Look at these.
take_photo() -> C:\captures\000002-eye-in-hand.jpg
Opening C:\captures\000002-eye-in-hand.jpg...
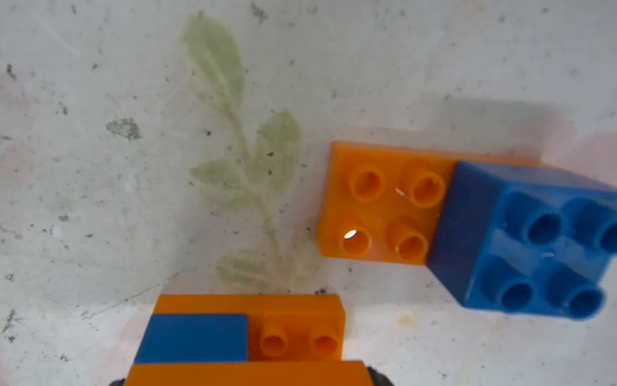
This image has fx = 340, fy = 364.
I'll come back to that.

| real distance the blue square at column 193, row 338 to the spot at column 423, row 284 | 0.079 m. |
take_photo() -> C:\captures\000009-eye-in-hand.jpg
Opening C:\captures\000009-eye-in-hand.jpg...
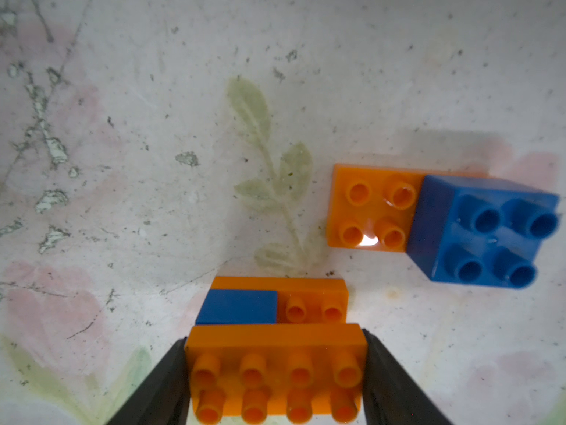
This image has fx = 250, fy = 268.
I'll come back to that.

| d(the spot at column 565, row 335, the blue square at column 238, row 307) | 0.163 m. |
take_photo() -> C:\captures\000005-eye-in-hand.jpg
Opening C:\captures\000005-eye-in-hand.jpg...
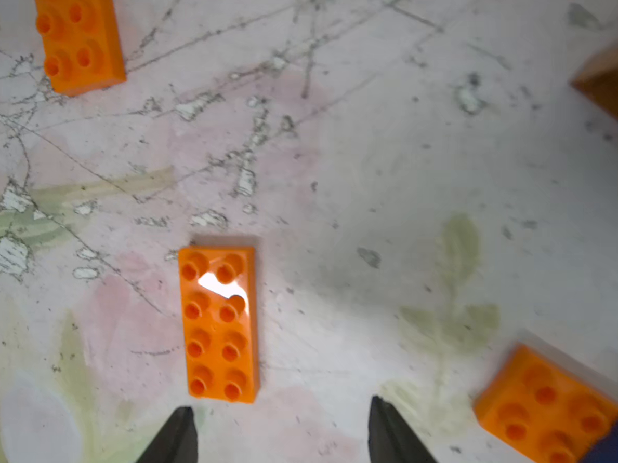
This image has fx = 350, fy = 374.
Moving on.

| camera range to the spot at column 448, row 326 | 0.142 m. |
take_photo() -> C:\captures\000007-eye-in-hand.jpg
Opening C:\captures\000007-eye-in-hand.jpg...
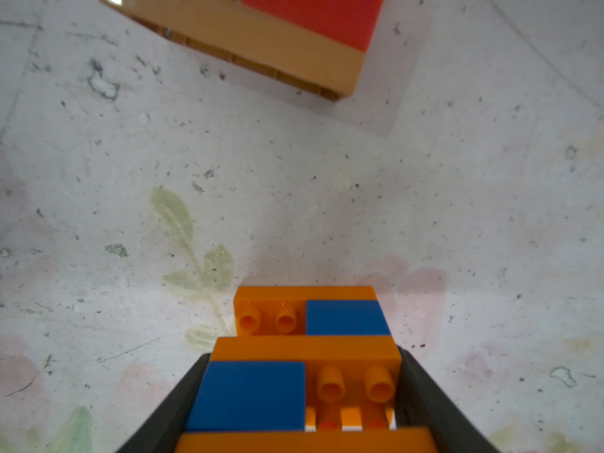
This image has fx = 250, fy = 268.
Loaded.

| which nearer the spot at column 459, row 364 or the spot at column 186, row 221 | The spot at column 186, row 221. |
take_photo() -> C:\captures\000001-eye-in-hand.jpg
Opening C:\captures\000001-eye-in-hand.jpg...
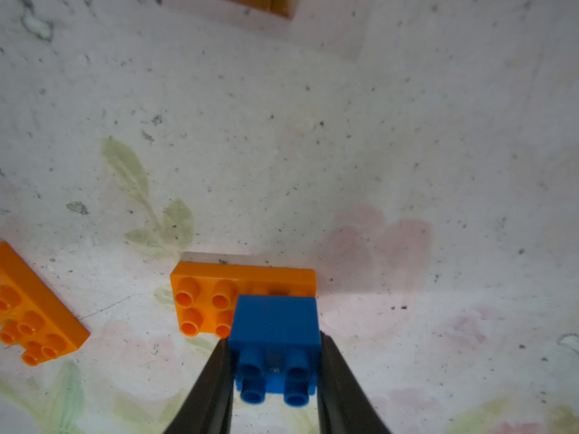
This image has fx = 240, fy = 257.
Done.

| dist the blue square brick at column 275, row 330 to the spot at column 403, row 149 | 0.076 m. |
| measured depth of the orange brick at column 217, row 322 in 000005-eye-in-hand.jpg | 0.148 m. |
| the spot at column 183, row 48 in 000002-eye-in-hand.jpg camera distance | 0.090 m. |
